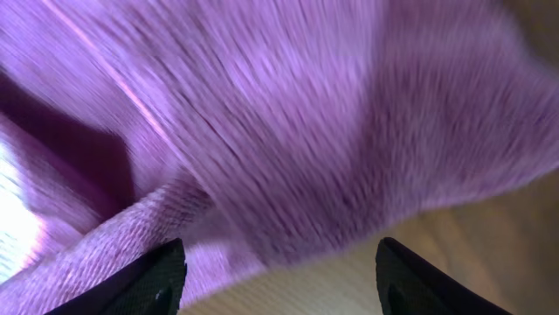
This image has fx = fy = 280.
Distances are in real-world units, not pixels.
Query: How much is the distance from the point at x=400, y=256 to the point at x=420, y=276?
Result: 0.4 inches
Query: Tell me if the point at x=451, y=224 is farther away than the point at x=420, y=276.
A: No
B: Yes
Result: B
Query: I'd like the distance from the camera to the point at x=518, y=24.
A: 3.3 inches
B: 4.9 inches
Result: B
